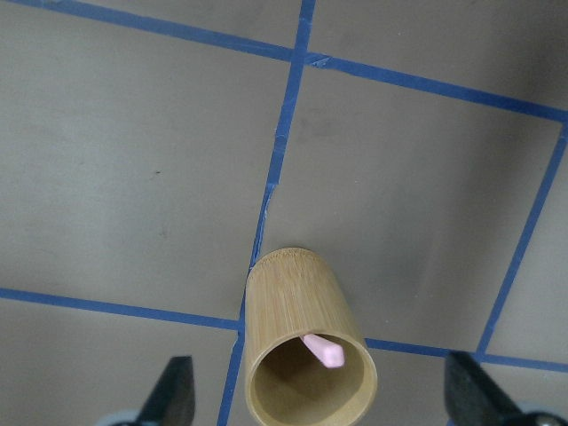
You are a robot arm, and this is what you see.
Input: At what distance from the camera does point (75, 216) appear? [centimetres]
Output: 33.5 centimetres
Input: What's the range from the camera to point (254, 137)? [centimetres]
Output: 32.7 centimetres
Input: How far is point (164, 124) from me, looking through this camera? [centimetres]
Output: 31.9 centimetres
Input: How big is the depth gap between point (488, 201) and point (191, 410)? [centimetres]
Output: 21.8 centimetres
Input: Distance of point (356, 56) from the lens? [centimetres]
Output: 31.4 centimetres
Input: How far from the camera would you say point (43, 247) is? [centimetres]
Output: 34.1 centimetres
